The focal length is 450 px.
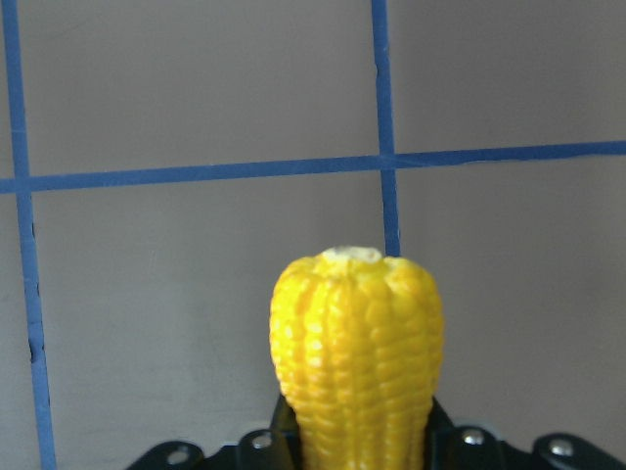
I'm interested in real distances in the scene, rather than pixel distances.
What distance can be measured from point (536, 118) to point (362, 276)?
0.781 ft

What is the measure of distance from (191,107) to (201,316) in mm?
137

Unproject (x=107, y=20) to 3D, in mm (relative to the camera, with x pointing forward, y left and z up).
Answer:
(291, 135, 138)

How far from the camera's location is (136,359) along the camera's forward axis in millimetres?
300

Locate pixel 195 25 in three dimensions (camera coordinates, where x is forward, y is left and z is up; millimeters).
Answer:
(292, 79, 134)

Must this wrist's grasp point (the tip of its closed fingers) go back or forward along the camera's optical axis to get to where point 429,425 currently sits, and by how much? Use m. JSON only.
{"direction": "back", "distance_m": 0.037}

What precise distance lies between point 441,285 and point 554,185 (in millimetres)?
100

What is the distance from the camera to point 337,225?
300mm

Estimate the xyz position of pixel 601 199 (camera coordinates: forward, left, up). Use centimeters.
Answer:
(30.3, -19.0, 2.3)

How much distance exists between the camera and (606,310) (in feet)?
1.004

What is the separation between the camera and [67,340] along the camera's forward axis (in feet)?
0.980

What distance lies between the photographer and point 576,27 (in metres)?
0.297

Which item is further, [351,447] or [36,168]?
[36,168]

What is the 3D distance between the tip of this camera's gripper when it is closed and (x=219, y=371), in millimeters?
164

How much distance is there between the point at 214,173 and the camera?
0.971 ft

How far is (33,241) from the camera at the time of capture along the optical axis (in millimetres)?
295

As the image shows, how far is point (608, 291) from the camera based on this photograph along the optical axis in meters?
0.306

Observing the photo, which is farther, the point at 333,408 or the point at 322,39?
the point at 322,39

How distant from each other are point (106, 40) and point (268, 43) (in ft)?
0.343

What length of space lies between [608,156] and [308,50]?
212 mm

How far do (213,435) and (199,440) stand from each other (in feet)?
0.034

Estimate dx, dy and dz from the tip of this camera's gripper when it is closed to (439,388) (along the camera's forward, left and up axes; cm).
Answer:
(14.6, -7.1, -4.6)

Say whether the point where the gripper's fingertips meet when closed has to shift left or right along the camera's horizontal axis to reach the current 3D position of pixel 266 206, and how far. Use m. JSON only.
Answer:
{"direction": "left", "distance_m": 0.045}

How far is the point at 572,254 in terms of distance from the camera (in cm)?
30.4

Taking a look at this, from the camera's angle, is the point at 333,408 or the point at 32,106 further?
the point at 32,106
